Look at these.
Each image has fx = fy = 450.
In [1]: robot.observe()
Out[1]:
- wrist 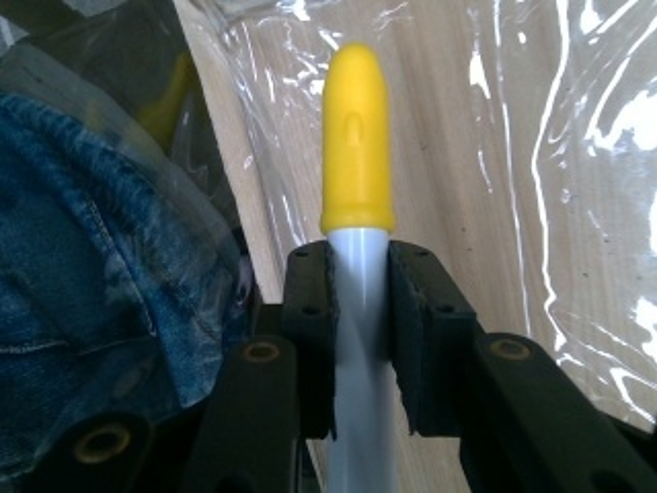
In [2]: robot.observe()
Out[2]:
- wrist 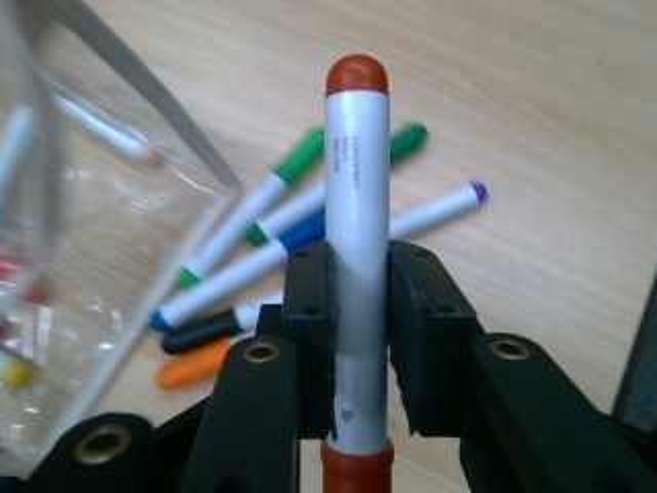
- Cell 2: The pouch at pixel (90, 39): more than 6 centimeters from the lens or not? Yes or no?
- Yes.
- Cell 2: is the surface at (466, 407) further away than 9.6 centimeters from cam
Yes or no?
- No.
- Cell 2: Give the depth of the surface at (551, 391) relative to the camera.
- 6.3 centimeters from the camera.
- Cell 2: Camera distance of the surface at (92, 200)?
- Looks like 29.5 centimeters.
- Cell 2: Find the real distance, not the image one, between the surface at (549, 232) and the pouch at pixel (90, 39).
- 26.3 centimeters
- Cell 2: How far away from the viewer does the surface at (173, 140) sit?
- Close to 30.9 centimeters.
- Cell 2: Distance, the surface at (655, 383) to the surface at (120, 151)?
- approx 96.4 centimeters
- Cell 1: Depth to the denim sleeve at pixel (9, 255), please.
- The camera is 19.0 centimeters from the denim sleeve at pixel (9, 255).
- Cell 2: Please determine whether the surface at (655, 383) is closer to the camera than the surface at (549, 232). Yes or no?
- No.
